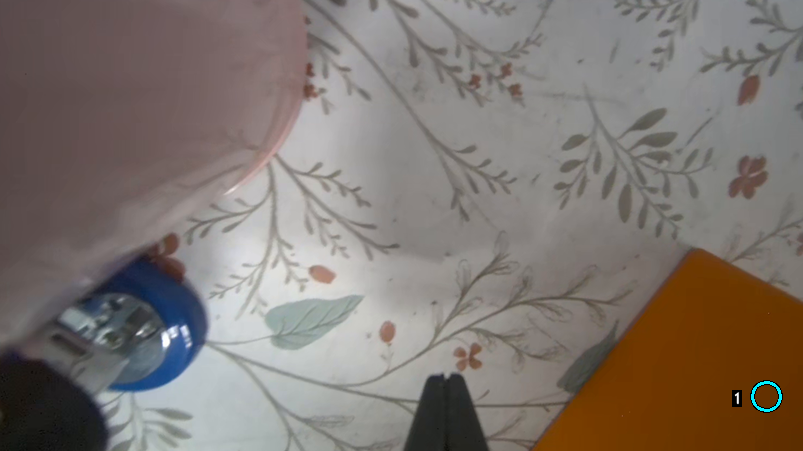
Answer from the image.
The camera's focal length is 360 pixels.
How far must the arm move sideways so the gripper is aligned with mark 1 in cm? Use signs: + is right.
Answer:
9.1
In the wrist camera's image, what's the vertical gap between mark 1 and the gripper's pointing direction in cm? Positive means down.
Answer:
0.7
